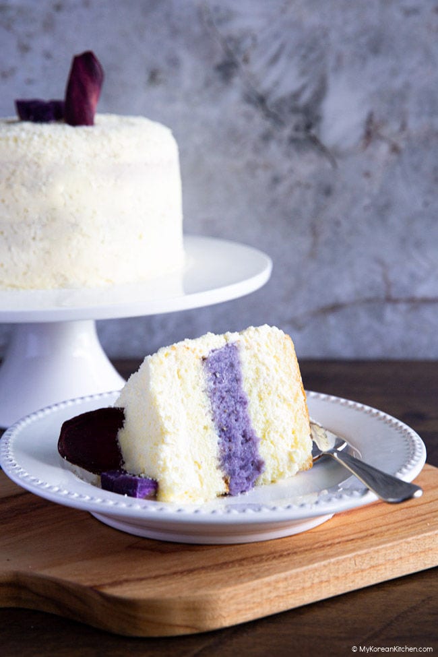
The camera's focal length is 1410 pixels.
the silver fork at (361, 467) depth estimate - 701 millimetres.
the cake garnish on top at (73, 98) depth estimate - 942 millimetres.
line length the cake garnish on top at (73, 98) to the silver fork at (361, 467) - 369 millimetres.
